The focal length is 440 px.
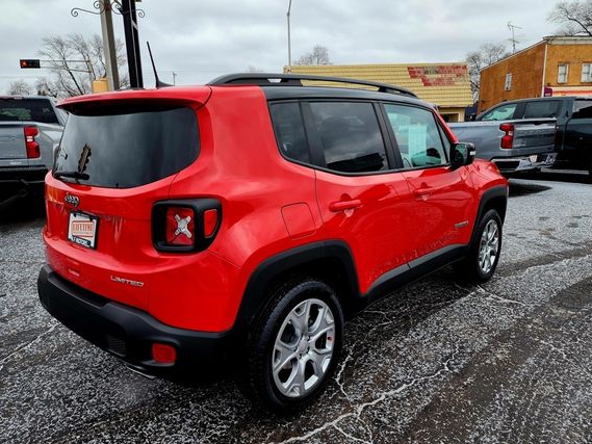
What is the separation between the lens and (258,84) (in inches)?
88.1

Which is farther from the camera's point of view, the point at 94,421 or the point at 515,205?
the point at 515,205

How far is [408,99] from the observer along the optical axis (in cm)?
327

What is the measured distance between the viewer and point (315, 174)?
2240 mm

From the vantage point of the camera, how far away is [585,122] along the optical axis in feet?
31.4

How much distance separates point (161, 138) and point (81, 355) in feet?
5.87

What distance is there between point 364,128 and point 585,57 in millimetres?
36655

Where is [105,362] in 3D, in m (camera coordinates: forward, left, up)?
(2.77, 1.23, -0.91)

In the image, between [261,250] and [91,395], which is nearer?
[261,250]

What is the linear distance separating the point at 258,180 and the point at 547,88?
114ft

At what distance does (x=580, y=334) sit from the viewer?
313 cm

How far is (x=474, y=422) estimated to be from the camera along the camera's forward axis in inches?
87.1

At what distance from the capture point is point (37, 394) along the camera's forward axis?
243 centimetres

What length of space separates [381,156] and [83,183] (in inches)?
68.1

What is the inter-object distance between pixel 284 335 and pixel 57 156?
1.70m

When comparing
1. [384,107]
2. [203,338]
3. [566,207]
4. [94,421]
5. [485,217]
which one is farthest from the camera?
[566,207]

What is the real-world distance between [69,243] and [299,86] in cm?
148

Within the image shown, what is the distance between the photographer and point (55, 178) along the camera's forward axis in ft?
8.05

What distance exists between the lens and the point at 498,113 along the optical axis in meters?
11.0

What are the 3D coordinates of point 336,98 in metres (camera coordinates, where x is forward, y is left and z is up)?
(2.56, -0.24, 0.72)

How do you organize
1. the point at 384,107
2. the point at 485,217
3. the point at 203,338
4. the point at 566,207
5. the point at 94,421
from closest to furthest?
1. the point at 203,338
2. the point at 94,421
3. the point at 384,107
4. the point at 485,217
5. the point at 566,207

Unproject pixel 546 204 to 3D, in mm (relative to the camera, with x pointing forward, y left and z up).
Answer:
(7918, -4476, 313)
